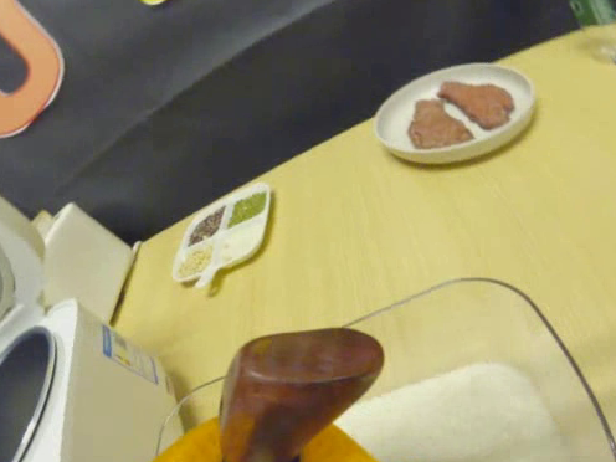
Input: Along the viewing direction, how far away is the reddish-brown spoon at x=292, y=391 (m)? Number only.
Output: 0.071
Input: Could you check which is nearer to the camera, point x=303, y=97 or the pale wood table at x=575, y=209?
Output: pale wood table at x=575, y=209
Input: How far back is point x=75, y=73 relative to point x=518, y=416, as seen by the camera (m)? Number only.
Output: 0.377
Input: Report the depth value at point x=236, y=95. (Unit: m) Number only.
Output: 0.622
Input: Point x=138, y=256 nearer to the lens than point x=437, y=57?
Output: Nope
Input: How far from point x=303, y=97 is the reddish-brown spoon at x=292, y=391 (m)? Number only.
Output: 0.627
Input: What's the depth to point x=451, y=294 (m)? Number only.
Output: 0.293
